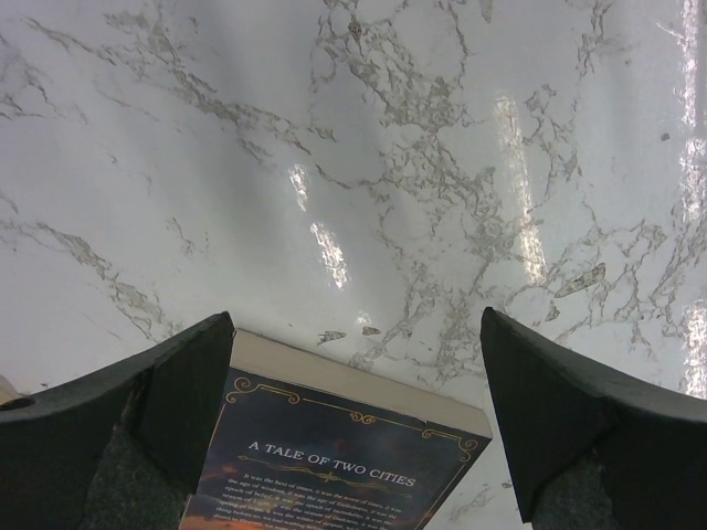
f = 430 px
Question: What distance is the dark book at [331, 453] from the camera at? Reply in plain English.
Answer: From the viewpoint of this photo, the dark book at [331, 453] is 22.7 cm away.

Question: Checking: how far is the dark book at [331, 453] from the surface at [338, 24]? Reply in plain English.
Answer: The distance of the dark book at [331, 453] from the surface at [338, 24] is about 20.0 cm.

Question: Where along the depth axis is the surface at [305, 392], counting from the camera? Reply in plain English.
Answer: From the lens, the surface at [305, 392] is about 20.7 cm away.

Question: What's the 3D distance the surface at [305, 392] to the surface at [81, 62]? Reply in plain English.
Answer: The Euclidean distance from the surface at [305, 392] to the surface at [81, 62] measures 16.6 cm.

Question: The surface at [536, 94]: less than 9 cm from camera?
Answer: no

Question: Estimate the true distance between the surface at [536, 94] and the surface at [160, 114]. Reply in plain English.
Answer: Going straight from the surface at [536, 94] to the surface at [160, 114] covers 15.2 cm.

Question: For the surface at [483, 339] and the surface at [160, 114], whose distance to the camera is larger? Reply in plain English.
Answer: Of the pair the surface at [483, 339] and the surface at [160, 114], the one farther out is the surface at [160, 114].

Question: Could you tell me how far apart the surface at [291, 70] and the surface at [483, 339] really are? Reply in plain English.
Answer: Straight-line distance, the surface at [291, 70] to the surface at [483, 339]: 12.4 cm.

